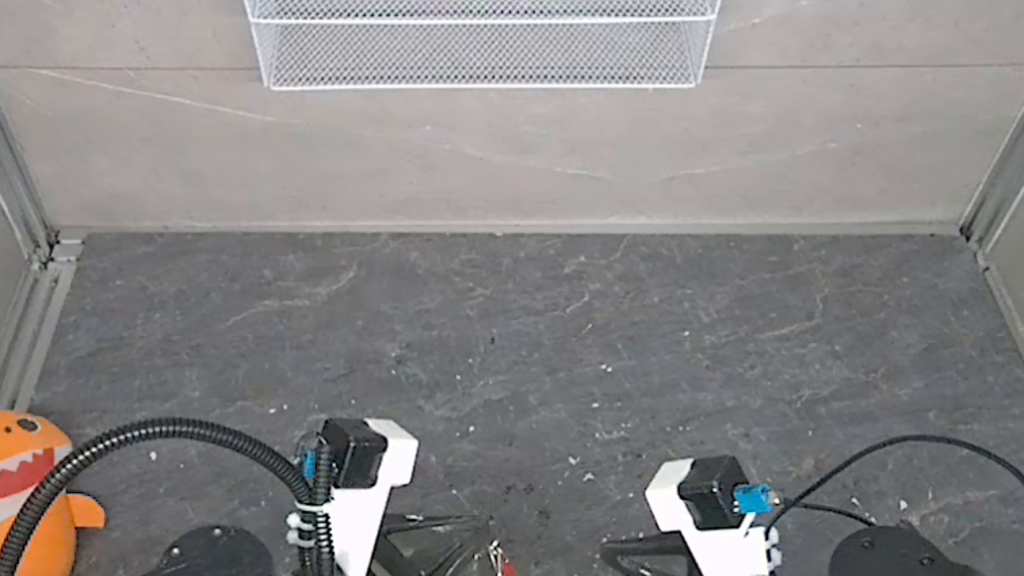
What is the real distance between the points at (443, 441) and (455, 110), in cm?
37.7
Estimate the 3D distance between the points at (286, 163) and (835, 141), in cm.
65.2
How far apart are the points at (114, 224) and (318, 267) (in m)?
0.285
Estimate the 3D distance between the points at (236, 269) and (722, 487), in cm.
80.4
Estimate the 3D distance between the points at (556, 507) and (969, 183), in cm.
67.8
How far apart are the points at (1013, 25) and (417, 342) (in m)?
0.722
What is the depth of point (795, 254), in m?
1.213
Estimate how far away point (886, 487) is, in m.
1.011
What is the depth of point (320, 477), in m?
0.516
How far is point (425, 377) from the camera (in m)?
1.091
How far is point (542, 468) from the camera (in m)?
1.016
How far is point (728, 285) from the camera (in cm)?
118.4
